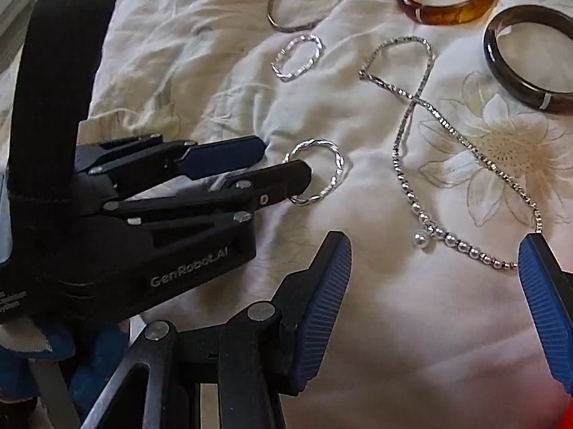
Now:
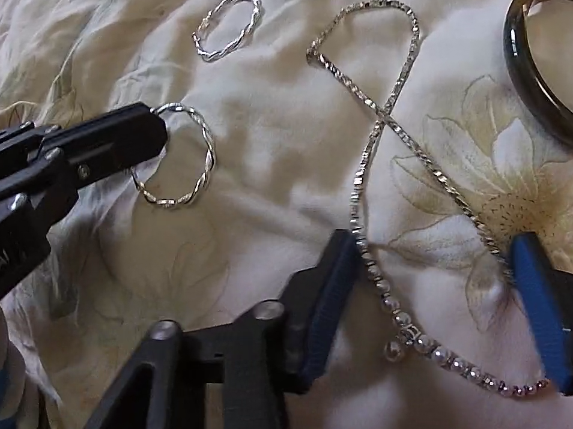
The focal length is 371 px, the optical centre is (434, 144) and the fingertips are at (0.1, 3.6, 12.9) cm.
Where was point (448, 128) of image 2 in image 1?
[453, 104]
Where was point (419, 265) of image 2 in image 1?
[436, 184]
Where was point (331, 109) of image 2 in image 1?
[377, 101]
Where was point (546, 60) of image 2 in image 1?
[513, 58]
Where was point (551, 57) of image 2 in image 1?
[516, 56]
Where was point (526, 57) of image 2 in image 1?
[498, 57]
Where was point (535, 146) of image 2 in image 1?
[509, 106]
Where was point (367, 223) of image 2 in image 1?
[405, 158]
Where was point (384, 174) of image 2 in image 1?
[416, 130]
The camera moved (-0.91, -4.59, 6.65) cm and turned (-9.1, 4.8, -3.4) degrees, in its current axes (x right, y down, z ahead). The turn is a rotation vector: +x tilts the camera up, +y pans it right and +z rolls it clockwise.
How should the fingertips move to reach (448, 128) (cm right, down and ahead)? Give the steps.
In image 1: (453, 104)
Lens distortion: small
With the camera's turn undone = (453, 104) rotated by (9.1, -4.8, 3.4) degrees = (426, 43)
Shift in y = 43 - 128 = -85 px
Pixels from centre = 43 - 144 = -101 px
Depth = (focal length · move down - pixels from centre · move ahead) / shift = (371 · (-4.59) - (-101) · 6.65) / (-85) = (-1702.89 - (-671.65)) / (-85) = -1031.24 / (-85) = 12.1 cm
Right of the camera = (x - centre x) · depth / focal length = (448 - 434) · 12.1 / 371 = 0.5 cm
Down from the camera = (y - centre y) · depth / focal length = (128 - 144) · 12.1 / 371 = -0.5 cm
Offset = (right, down, depth) - fingertips = (0.5, -0.5, 12.1) - (0.1, 3.6, 12.9) = (0.4, -4.1, -0.8) cm
If I closed now, would that point be between the fingertips? no
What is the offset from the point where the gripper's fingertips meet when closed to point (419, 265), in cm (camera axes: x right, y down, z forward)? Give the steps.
In image 1: (436, 184)
Lens distortion: small
With the camera's turn undone = (436, 184) rotated by (9.1, -4.8, 3.4) degrees = (404, 124)
Shift in y = 124 - 265 = -141 px
Pixels from centre = 124 - 144 = -20 px
Depth = (focal length · move down - pixels from centre · move ahead) / shift = (371 · (-4.59) - (-20) · 6.65) / (-141) = (-1702.89 - (-133)) / (-141) = -1569.89 / (-141) = 11.1 cm
Right of the camera ≈ -0.5 cm
Down from the camera ≈ 3.8 cm
Offset = (right, down, depth) - fingertips = (-0.5, 3.8, 11.1) - (0.1, 3.6, 12.9) = (-0.6, 0.2, -1.8) cm
If I closed now, would that point be between the fingertips? yes
